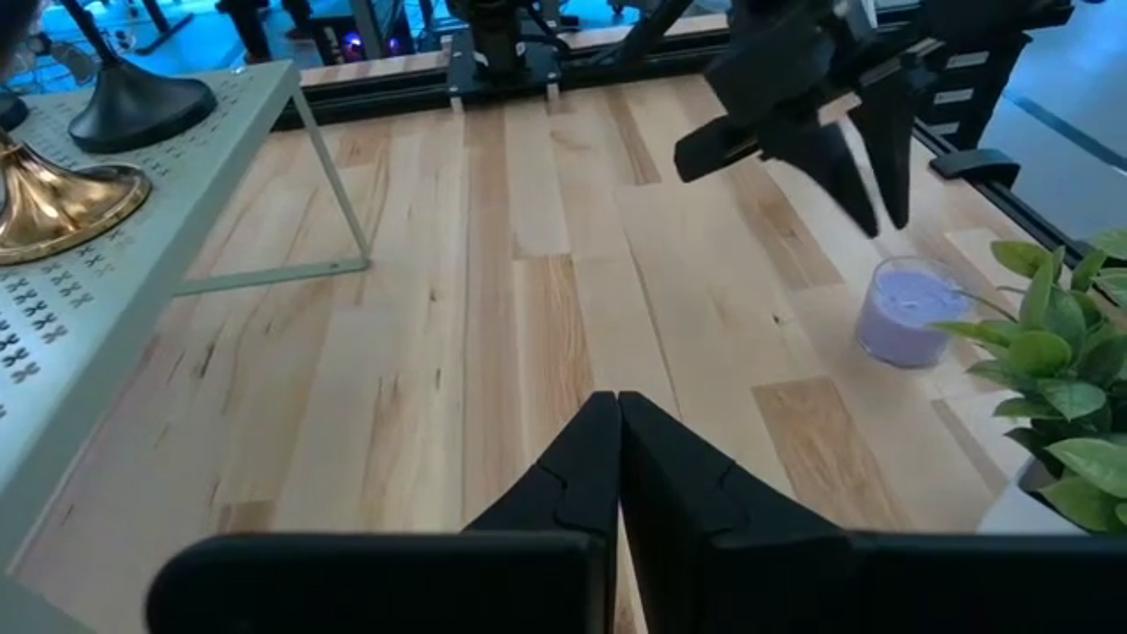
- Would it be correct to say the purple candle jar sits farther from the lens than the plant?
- Yes.
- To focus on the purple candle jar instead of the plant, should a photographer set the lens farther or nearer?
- Farther.
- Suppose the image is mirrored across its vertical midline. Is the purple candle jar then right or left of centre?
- Left.
